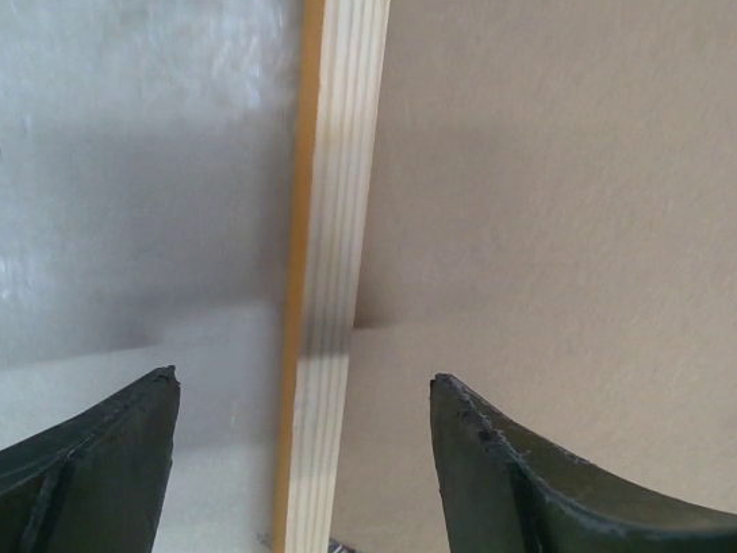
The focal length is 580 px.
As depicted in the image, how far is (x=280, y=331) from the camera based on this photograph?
0.556 feet

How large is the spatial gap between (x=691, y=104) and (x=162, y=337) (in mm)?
172

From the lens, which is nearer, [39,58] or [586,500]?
[586,500]

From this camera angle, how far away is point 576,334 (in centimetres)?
20.8

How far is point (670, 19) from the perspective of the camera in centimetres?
16.8

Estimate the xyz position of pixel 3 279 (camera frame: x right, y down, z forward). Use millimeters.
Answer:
(-90, 1, 137)

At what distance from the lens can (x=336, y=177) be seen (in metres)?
0.15

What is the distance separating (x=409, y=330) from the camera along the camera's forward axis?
183 millimetres

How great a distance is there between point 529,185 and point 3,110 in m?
0.14

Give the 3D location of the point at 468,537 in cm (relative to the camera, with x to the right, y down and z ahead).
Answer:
(1.8, 4.8, 10.7)

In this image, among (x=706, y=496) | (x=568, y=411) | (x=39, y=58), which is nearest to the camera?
(x=39, y=58)

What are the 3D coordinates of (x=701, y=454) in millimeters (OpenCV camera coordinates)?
(150, 81, 267)

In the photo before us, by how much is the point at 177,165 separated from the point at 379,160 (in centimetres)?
5.2

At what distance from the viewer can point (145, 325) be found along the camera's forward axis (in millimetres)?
154

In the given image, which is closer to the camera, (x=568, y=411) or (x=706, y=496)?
(x=568, y=411)

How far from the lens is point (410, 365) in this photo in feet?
0.62

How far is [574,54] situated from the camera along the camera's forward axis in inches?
6.42

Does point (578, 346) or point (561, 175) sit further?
point (578, 346)

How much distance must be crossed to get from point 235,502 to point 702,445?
207 millimetres

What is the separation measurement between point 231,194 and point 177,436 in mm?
77

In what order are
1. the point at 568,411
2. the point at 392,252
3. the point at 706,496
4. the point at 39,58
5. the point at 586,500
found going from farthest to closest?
the point at 706,496 → the point at 568,411 → the point at 392,252 → the point at 39,58 → the point at 586,500

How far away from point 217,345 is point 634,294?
14.4cm

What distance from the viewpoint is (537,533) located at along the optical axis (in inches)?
2.91
